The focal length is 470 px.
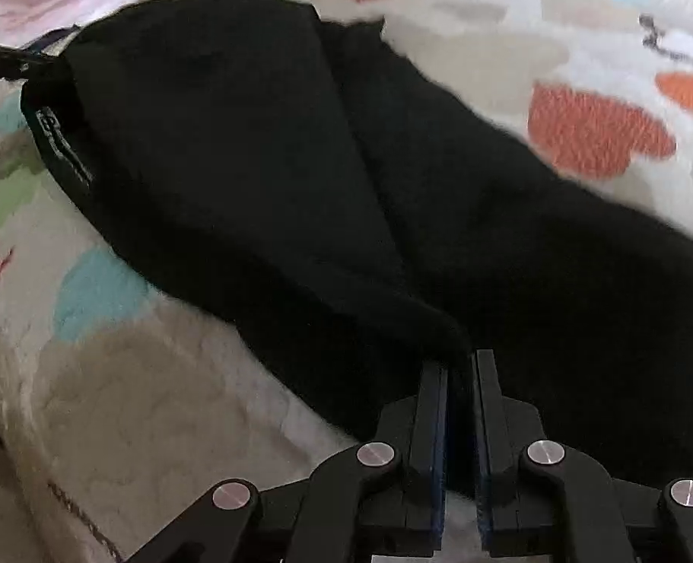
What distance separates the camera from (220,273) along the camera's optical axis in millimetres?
176

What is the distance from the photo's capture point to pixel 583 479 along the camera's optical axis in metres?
0.07

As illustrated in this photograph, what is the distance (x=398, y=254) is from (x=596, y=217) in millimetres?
79

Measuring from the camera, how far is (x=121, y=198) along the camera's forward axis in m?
0.21

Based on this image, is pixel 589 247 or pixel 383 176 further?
pixel 383 176

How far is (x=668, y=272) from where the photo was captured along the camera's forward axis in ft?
0.46

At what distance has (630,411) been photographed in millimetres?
126

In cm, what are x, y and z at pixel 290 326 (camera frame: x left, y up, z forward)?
(1.9, -1.5, 15.9)

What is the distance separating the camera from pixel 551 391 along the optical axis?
0.448 feet

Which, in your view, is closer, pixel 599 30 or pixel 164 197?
pixel 164 197

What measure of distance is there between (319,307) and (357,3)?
346mm

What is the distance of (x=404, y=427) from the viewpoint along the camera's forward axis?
0.09m

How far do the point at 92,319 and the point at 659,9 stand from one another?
560 millimetres

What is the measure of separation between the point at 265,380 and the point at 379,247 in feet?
0.20

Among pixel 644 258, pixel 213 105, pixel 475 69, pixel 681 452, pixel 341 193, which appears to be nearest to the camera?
pixel 681 452

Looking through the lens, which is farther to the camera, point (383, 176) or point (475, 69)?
point (475, 69)

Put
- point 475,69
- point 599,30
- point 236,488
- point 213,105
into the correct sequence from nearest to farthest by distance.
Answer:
1. point 236,488
2. point 213,105
3. point 475,69
4. point 599,30

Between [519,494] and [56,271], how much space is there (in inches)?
9.15

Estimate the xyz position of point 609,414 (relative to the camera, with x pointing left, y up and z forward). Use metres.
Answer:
(-0.081, -0.044, 0.128)

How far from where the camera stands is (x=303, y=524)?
6.5 cm

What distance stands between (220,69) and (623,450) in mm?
274

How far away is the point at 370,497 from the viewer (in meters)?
0.07

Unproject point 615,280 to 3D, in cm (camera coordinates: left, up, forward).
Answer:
(-9.3, -0.1, 14.6)
